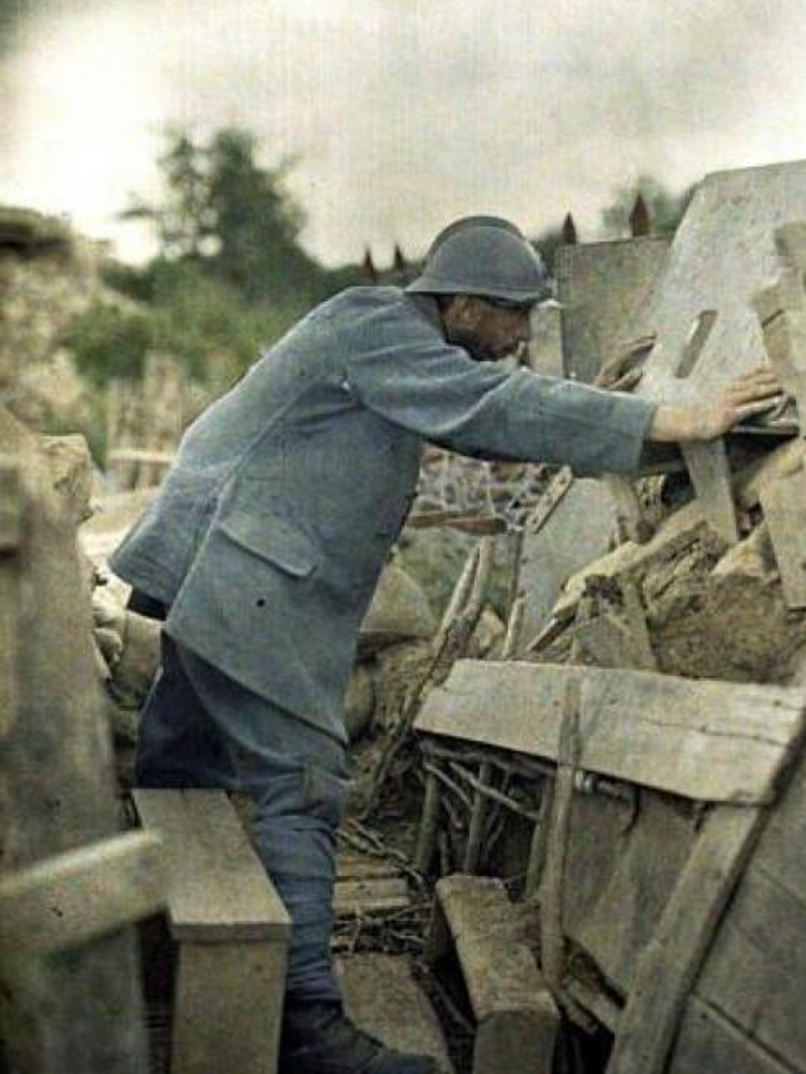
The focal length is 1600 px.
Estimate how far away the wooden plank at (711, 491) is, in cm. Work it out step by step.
Opposite edges: (709, 442), (728, 544)
True span ≈ 27.5 cm
Span in the image = sqrt((728 - 709)^2 + (544 - 442)^2) = 104 px
Depth = focal length * true span / span in the image = 1600 * 27.5 / 104 = 423.1 cm
